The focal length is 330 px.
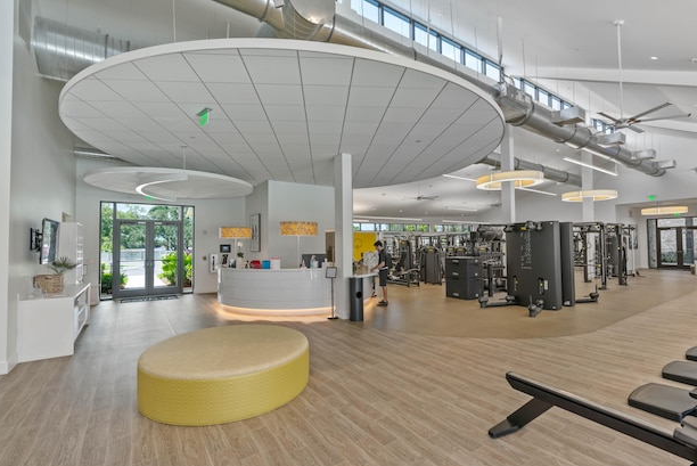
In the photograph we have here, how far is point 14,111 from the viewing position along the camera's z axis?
424 centimetres

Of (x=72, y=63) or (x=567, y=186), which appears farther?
(x=567, y=186)

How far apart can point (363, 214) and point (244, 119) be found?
18235mm

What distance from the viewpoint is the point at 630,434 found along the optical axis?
194 cm

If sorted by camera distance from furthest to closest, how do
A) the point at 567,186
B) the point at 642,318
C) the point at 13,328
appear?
the point at 567,186 → the point at 642,318 → the point at 13,328

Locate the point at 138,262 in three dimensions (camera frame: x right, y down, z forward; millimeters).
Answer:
(-6449, 912, 10121)

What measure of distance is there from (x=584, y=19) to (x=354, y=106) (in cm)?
416

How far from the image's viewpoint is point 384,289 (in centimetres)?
851

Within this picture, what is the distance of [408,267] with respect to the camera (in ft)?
40.8

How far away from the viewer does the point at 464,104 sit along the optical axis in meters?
4.27

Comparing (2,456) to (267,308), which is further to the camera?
(267,308)

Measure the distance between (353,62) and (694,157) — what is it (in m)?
17.5

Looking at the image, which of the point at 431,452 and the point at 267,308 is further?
the point at 267,308

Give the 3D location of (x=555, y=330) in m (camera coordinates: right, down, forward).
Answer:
(3.47, 1.65, 5.48)

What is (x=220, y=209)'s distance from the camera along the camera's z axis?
1103cm

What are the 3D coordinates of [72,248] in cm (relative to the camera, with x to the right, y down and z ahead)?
(-529, 31, 633)

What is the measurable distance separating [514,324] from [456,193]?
1272cm

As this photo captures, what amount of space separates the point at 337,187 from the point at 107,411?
5.13m

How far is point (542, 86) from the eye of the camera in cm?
1026

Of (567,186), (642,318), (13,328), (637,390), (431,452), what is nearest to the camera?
(431,452)

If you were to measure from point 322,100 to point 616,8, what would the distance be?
14.8 ft

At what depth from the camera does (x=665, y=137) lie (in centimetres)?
1391

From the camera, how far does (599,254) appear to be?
11466 millimetres
